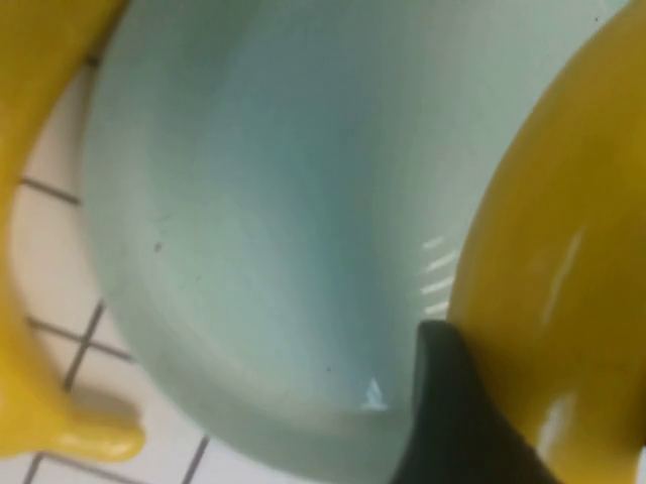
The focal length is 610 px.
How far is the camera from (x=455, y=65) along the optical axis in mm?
198

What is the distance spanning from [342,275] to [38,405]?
0.101 metres

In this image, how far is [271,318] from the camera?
0.676ft

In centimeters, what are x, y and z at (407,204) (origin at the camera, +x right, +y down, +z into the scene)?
(2.9, -1.7, 20.4)

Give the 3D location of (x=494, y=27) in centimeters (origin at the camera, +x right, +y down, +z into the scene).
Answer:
(5.5, -7.3, 19.7)

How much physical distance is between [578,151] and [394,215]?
0.111 meters

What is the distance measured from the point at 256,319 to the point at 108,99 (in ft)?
0.270

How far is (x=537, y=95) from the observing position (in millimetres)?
202

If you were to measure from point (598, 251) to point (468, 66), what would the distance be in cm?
12.2

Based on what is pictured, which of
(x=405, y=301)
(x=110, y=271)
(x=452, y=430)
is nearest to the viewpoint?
(x=452, y=430)

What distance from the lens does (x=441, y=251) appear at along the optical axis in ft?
0.684

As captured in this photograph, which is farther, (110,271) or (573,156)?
(110,271)

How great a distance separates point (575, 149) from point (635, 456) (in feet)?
0.168

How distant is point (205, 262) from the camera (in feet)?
0.658

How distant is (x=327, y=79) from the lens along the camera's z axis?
0.195 meters

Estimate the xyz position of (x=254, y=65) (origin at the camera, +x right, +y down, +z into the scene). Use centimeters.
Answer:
(-2.1, -5.9, 19.1)

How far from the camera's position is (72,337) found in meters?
0.204

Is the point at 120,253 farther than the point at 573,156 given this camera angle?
Yes

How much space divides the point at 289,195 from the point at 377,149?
3.2 cm

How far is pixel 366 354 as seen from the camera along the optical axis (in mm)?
212

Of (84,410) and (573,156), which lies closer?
(573,156)

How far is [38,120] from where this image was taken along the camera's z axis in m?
0.178

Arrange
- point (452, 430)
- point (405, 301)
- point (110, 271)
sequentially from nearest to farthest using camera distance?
point (452, 430), point (110, 271), point (405, 301)
